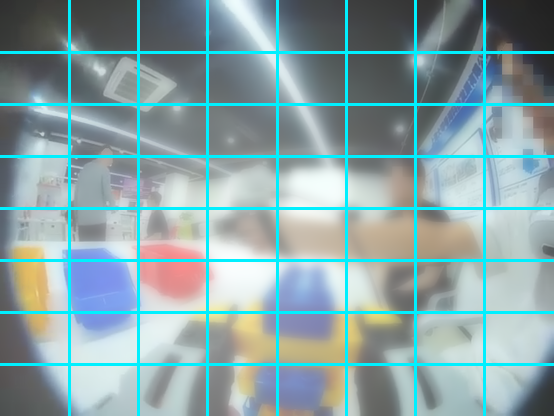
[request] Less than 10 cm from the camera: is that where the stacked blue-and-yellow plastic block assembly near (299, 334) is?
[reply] Yep
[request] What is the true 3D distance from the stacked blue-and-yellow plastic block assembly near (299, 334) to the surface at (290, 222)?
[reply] Approx. 22 cm
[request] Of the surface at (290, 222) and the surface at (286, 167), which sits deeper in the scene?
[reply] The surface at (286, 167)
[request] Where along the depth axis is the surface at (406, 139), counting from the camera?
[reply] Approx. 276 cm
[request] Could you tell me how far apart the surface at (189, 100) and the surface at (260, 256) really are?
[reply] Approx. 281 cm
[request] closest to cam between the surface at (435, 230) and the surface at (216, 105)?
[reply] The surface at (435, 230)
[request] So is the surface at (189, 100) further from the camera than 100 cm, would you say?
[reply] Yep
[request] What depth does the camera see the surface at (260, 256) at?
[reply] Approx. 80 cm
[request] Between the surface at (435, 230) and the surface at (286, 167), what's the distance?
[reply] Approx. 485 cm
